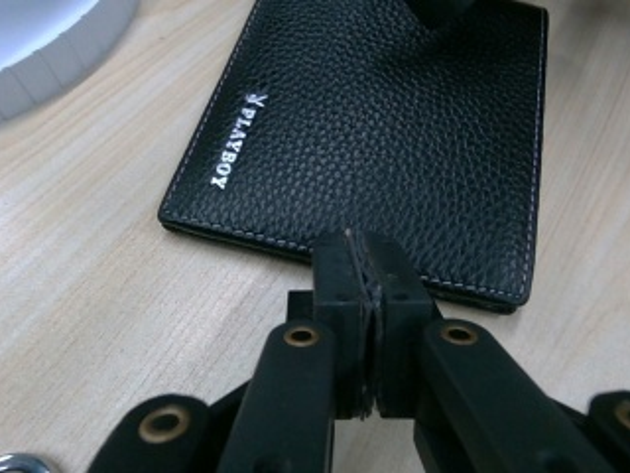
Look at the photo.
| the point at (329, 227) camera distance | 11.1 cm |
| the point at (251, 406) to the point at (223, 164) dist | 7.9 cm |
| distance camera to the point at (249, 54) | 13.5 cm |
